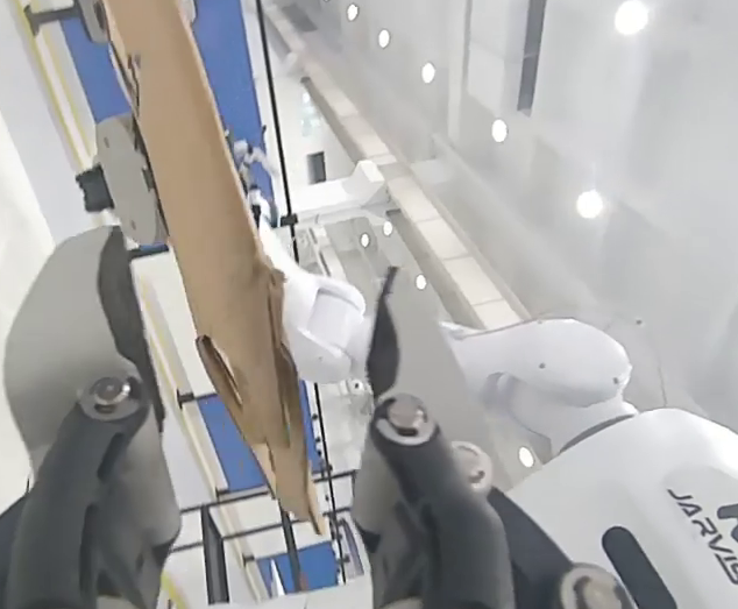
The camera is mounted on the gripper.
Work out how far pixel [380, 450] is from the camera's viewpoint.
9 cm, roughly.
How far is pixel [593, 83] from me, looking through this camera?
The depth is 500 cm.
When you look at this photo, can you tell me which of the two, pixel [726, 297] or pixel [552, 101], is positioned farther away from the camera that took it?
Pixel [552, 101], I'd say.
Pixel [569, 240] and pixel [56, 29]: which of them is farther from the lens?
That would be pixel [569, 240].
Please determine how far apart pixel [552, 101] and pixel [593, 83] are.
Just about 48 cm.
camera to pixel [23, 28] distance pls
About 244 cm.
